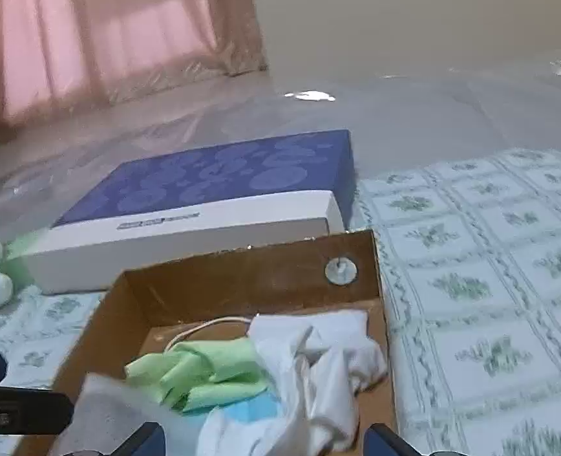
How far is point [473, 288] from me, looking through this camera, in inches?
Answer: Approximately 14.8 in.
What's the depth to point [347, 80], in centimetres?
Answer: It's 124.2 cm away.
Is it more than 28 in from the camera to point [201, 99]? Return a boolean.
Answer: true
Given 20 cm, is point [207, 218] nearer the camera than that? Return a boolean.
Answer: false
